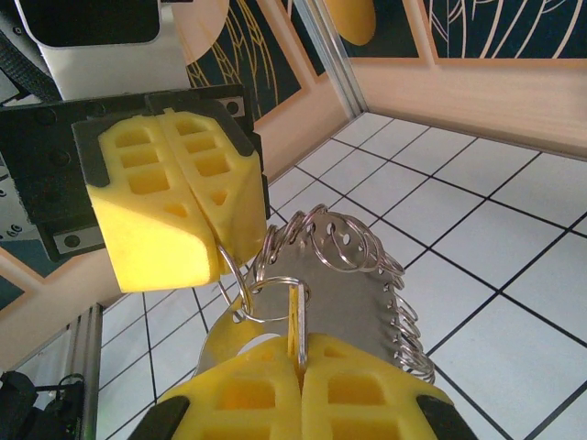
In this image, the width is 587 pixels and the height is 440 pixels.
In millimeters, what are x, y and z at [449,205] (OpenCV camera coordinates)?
(207, -24, 478)

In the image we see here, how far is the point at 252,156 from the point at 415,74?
59.4cm

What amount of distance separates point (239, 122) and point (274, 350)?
123 millimetres

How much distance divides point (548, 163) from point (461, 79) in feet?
0.586

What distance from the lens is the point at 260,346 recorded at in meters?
0.085

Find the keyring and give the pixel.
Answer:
[361, 245]

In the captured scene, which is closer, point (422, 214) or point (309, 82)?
point (422, 214)

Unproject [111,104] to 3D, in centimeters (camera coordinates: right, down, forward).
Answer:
(-6.9, -4.6, 13.7)

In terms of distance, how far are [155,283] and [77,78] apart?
0.095 metres

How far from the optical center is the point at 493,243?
1.328ft

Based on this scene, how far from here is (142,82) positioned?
0.152 metres

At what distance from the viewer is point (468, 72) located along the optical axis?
517 millimetres

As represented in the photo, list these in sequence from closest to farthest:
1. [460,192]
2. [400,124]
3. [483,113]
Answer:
[460,192] < [483,113] < [400,124]

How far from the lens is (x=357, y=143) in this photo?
715 mm

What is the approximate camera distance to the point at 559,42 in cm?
38.6

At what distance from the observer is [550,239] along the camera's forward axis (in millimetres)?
374

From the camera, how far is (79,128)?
0.117m

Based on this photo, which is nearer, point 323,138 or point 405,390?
point 405,390
